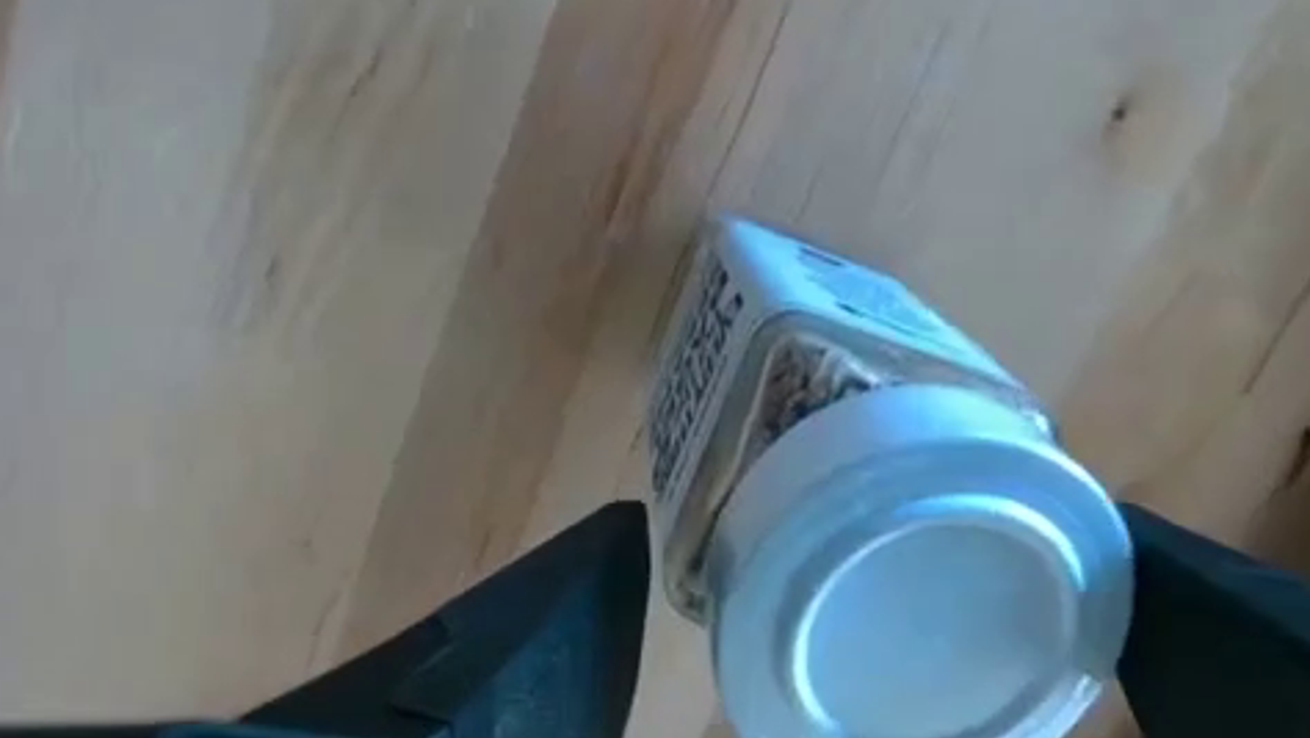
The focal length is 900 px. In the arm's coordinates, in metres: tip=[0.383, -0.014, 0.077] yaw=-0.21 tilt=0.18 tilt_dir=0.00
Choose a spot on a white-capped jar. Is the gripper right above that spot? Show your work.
White-capped jar: pixel (894, 545)
Where the gripper would land: (877, 538)
Offset right in the image ≈ -0.004 m
Offset up in the image ≈ 0.011 m
Image right, in the arm's axes = (cos(yaw), sin(yaw)) = (cos(-0.21), sin(-0.21)) = (0.978, -0.208)
Image up, in the arm's axes = (-sin(yaw), cos(yaw)) = (0.208, 0.978)
Move = offset right × image right + offset up × image up = -0.004 × (0.978, -0.208) + 0.011 × (0.208, 0.978) = (-0.002, 0.012) m
Goal = tip + move = (0.383, -0.014) + (-0.002, 0.012) = (0.381, -0.002) m
Distance to move = √((-0.002)² + 0.012²) = 0.012 m
Lined up (within 0.02 m)? 0.012 < 0.02, so yes
